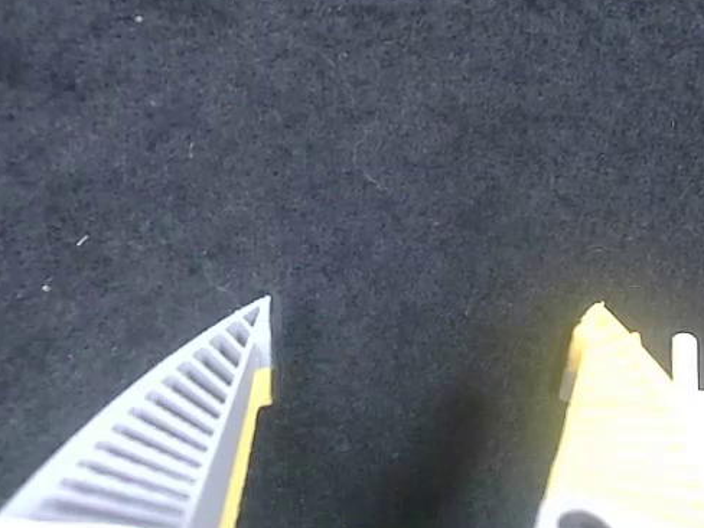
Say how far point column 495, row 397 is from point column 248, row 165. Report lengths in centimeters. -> 8.2 centimetres.
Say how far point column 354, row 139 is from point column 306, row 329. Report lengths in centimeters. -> 4.6 centimetres.
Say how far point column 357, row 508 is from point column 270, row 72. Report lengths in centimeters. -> 10.2 centimetres.
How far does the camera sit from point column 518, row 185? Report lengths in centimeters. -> 16.4 centimetres.
